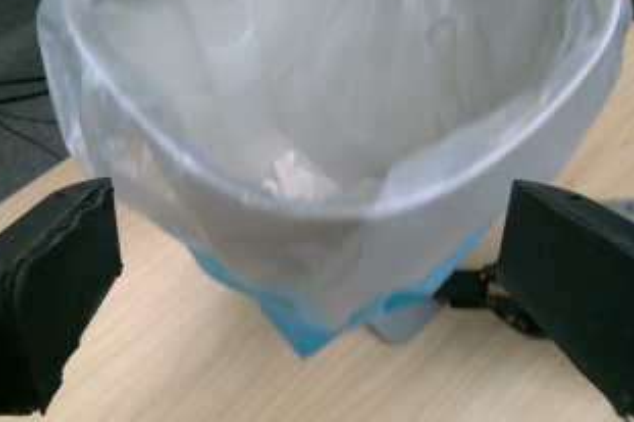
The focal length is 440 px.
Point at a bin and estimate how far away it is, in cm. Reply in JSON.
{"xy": [325, 239], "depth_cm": 13.5}
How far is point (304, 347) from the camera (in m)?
0.182
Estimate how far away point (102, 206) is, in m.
0.088
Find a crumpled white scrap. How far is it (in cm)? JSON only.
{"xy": [300, 178], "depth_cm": 38.7}
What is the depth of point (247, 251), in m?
0.153
